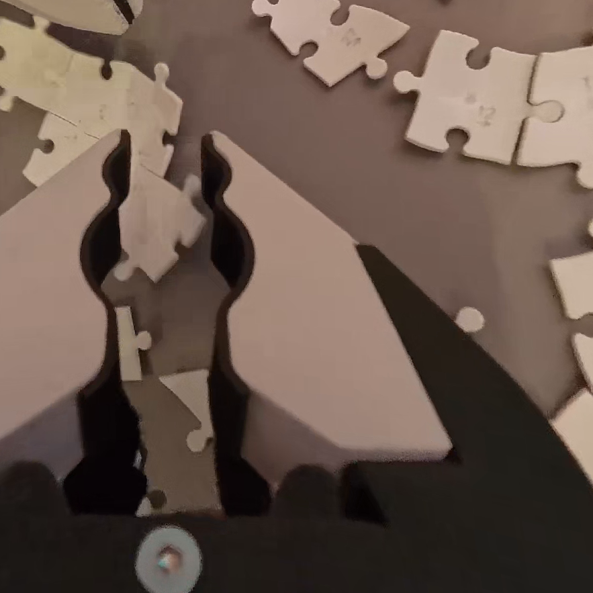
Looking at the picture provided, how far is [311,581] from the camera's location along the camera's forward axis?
0.06m

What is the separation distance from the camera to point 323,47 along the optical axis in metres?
0.15

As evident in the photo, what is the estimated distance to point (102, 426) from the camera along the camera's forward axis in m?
0.07

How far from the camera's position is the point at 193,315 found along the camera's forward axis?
170 mm

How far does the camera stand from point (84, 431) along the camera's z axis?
0.07 metres

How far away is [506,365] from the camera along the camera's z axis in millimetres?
151

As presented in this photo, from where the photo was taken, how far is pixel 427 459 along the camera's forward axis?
0.07 meters
